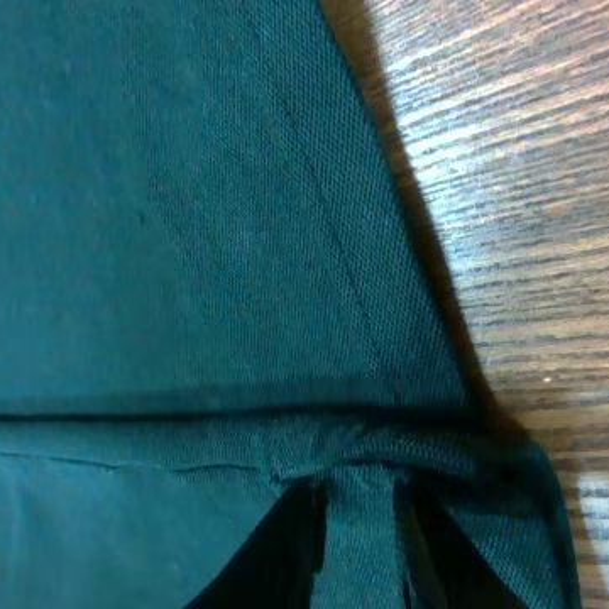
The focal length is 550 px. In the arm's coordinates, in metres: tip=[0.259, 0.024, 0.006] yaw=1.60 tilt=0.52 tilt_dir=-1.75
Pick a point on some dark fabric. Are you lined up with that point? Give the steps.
Dark fabric: pixel (139, 352)
Where the gripper would land: (387, 469)
Offset right in the image: about -0.078 m
Offset up in the image: about 0.004 m
Image right, in the arm's axes = (cos(yaw), sin(yaw)) = (cos(1.60), sin(1.60)) = (-0.029, 1.000)
Image up, in the arm's axes = (-sin(yaw), cos(yaw)) = (-1.000, -0.029)
Move = offset right * image right + offset up * image up = -0.078 * (-0.029, 1.000) + 0.004 * (-1.000, -0.029) = (-0.002, -0.078) m
Target = tip + move = (0.259, 0.024) + (-0.002, -0.078) = (0.257, -0.054) m
Length of the move = sqrt((-0.002)^2 + (-0.078)^2) = 0.078 m
Lined up (within 0.02 m)? 0.078 >= 0.02, so no
